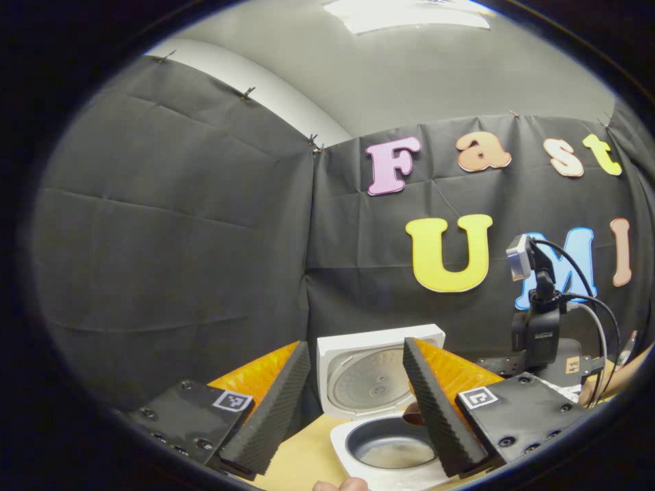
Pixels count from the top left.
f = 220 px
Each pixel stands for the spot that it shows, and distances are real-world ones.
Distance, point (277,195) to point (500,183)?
1.002 m
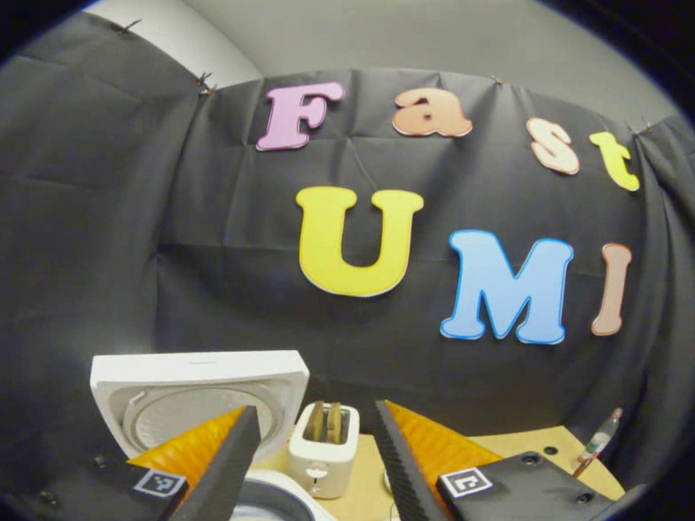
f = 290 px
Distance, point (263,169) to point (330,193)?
0.257 m
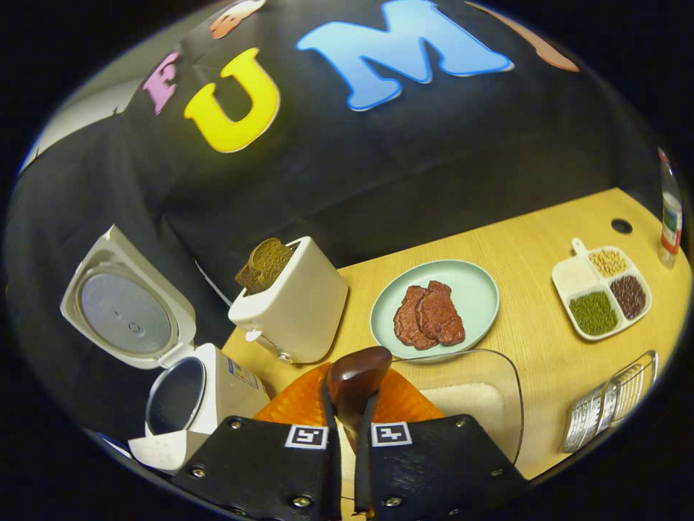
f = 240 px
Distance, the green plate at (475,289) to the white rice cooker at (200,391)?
0.405 m
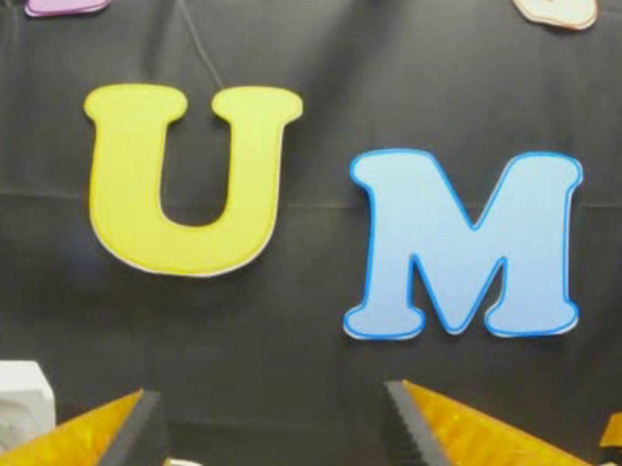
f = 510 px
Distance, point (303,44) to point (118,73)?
0.318 m
